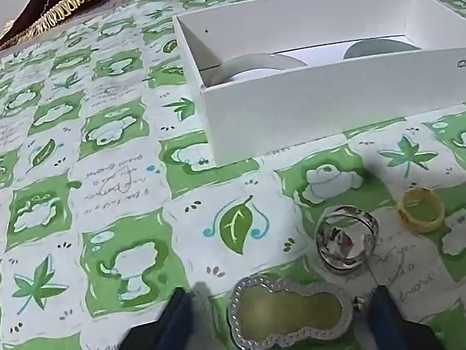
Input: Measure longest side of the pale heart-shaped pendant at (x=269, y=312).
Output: 1.7 inches
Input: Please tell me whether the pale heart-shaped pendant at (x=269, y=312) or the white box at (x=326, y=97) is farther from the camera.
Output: the white box
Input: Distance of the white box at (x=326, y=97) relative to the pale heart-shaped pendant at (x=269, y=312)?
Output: 4.0 inches
